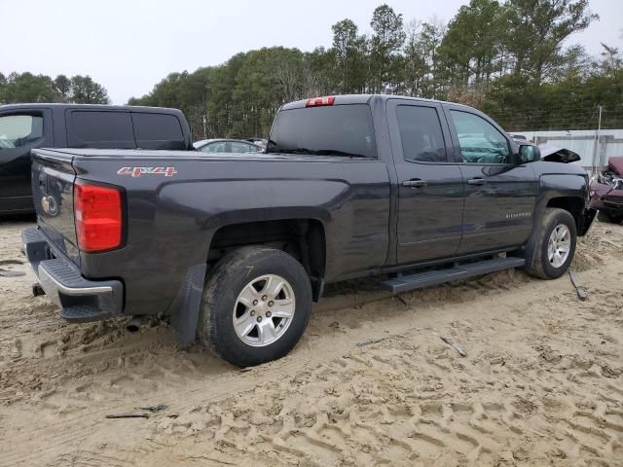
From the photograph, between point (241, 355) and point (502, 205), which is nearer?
point (241, 355)

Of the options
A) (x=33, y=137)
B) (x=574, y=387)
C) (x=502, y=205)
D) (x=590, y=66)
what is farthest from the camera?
(x=590, y=66)

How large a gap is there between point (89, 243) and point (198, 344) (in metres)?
1.36

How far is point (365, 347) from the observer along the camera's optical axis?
12.6 ft

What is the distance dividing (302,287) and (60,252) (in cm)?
163

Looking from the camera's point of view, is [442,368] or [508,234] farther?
[508,234]

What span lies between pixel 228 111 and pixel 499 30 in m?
33.1

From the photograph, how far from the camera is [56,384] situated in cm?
325

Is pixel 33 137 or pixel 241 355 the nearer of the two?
pixel 241 355

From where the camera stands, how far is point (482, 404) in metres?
3.02

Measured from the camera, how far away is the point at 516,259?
541 cm

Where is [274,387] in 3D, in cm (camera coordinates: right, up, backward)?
(-23, -96, -318)

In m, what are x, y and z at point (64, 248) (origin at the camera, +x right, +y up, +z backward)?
(-1.59, -0.10, -3.28)

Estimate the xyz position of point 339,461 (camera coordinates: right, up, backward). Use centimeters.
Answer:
(14, -111, -248)

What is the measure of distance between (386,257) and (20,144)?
645cm

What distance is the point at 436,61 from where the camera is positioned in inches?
1702

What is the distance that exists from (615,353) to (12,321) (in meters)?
4.76

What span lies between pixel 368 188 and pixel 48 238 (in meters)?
2.40

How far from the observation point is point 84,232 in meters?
2.81

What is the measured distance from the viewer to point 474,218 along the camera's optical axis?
472cm

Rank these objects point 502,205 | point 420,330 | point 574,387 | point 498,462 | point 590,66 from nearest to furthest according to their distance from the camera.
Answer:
1. point 498,462
2. point 574,387
3. point 420,330
4. point 502,205
5. point 590,66

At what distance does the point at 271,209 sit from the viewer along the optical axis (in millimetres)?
3352

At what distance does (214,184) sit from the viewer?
3.12 metres
